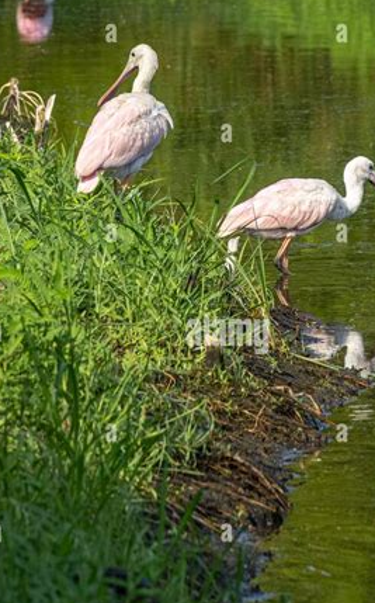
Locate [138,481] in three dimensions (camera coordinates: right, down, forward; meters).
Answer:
(-0.17, 0.62, 7.54)

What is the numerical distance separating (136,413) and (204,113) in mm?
10009

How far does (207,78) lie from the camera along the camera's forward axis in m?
19.9

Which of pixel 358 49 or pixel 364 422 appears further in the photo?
pixel 358 49

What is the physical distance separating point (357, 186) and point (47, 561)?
267 inches

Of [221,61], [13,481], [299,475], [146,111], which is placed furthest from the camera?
[221,61]

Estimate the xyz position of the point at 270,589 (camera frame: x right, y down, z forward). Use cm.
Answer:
(29, 100, 762)

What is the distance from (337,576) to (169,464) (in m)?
0.77

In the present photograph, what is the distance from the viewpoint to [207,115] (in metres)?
17.9

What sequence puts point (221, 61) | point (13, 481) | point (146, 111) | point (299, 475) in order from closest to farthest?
point (13, 481) < point (299, 475) < point (146, 111) < point (221, 61)

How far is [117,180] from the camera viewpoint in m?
12.5

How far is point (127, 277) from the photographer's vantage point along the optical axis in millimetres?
9459

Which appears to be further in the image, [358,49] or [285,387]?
[358,49]

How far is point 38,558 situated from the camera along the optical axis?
6216 mm

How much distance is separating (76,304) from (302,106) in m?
9.35

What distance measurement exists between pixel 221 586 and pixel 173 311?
228 cm

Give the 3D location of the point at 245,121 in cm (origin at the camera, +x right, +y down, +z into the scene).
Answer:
(46, -143, 1747)

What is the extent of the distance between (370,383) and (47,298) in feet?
7.31

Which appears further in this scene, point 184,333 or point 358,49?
point 358,49

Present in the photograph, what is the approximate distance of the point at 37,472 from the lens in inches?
275

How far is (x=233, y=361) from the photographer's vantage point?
9276mm

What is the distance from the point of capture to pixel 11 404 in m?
7.71

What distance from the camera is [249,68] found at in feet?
66.8
